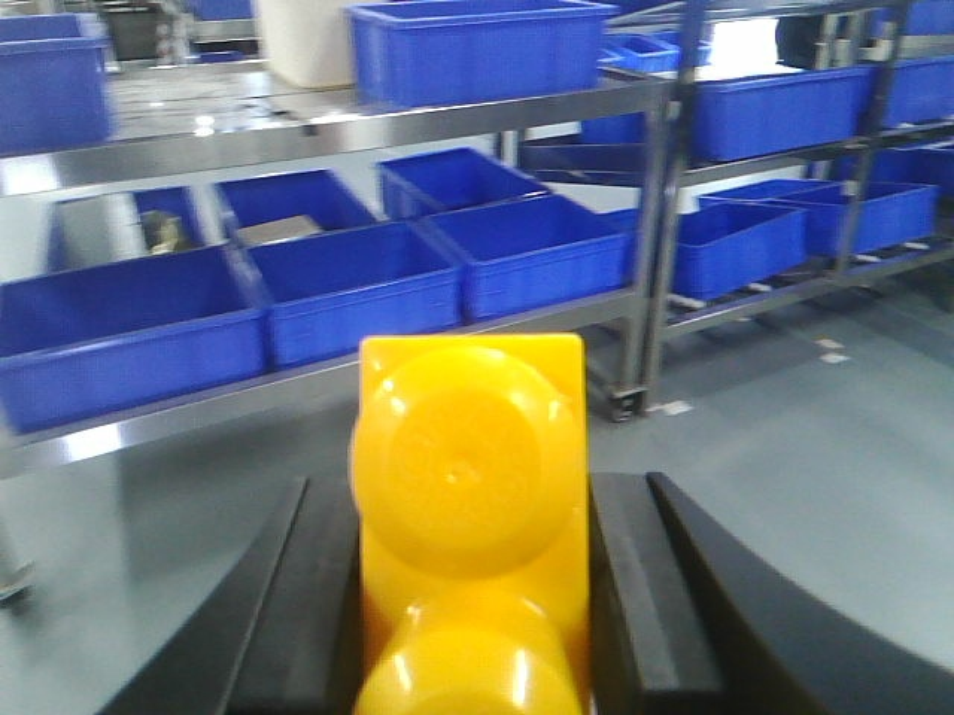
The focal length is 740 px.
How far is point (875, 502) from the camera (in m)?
1.697
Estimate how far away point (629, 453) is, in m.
1.863
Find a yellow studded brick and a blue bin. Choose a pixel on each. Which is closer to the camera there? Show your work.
Yellow studded brick: pixel (470, 493), depth: about 8.9 cm
Blue bin: pixel (477, 49), depth: about 137.8 cm
Depths: 8.9 < 137.8
Closer to the camera: yellow studded brick
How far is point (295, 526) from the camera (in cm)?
10.1
